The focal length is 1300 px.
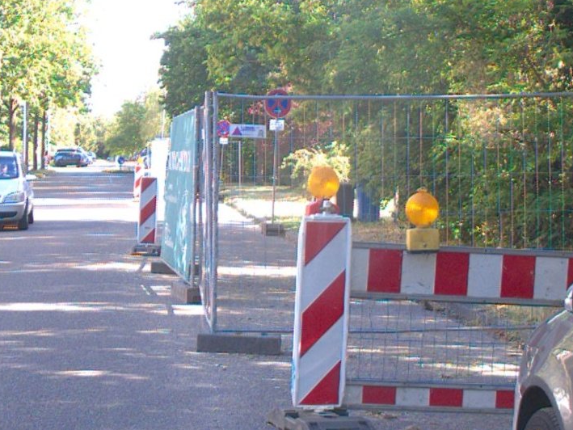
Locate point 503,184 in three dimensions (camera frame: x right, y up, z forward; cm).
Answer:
(270, 37, 1669)

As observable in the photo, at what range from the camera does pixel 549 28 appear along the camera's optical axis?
16.6 metres

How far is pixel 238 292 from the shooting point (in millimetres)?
15187

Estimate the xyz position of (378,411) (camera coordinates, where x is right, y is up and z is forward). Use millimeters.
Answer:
(544, -1116, 7954)

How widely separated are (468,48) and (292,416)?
10.2 m

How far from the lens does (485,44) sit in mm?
16820

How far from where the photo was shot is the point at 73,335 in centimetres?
1098

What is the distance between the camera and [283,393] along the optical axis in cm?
844

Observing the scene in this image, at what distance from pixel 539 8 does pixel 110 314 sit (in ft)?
19.4

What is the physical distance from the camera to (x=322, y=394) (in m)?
7.55

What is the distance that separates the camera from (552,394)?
5348mm

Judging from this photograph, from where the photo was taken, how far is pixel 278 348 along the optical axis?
10.5 metres

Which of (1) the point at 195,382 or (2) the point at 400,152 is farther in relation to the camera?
(2) the point at 400,152

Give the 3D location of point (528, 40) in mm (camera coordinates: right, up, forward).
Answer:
(2716, 1870, 14890)

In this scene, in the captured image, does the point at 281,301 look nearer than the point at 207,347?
No

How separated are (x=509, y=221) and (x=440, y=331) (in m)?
5.52

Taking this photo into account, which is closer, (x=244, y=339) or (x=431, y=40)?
(x=244, y=339)

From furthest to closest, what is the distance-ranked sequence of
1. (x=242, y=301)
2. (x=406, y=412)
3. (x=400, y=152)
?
1. (x=400, y=152)
2. (x=242, y=301)
3. (x=406, y=412)

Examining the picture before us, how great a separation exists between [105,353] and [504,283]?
3.56 metres

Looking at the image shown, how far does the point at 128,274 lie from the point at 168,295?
2.58 meters

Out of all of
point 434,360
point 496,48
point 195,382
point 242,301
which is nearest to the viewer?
point 195,382

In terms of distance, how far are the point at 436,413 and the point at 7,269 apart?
10.6m

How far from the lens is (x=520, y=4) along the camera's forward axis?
1494 cm
